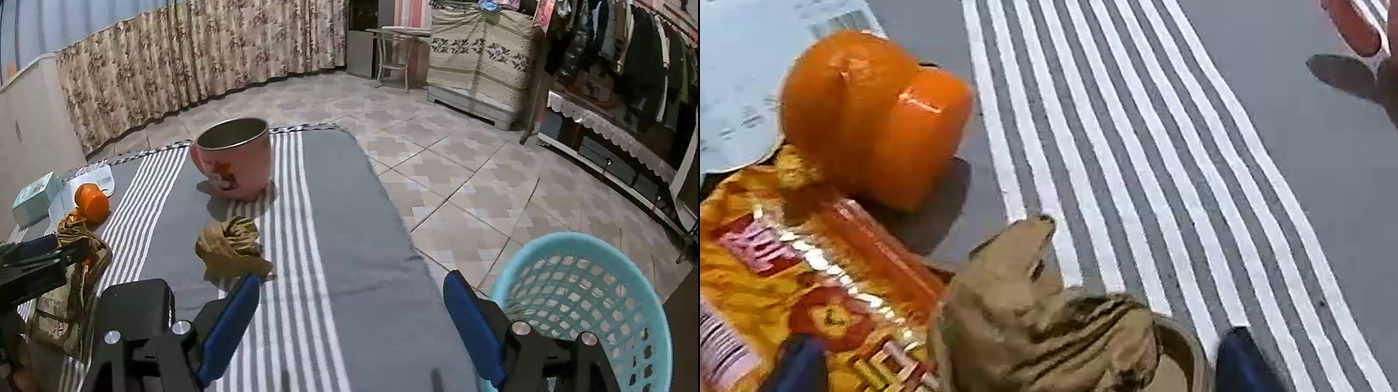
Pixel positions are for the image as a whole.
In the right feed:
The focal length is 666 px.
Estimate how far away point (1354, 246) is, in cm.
17.8
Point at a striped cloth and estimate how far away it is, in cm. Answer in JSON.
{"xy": [1083, 91], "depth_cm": 22.6}
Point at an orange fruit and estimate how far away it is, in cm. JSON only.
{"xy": [872, 114], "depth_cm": 16.3}
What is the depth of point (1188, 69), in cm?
23.5
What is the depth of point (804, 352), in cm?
10.5
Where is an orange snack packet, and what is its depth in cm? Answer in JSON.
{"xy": [814, 294], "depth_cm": 15.3}
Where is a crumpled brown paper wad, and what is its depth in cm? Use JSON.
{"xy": [1050, 359], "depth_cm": 10.7}
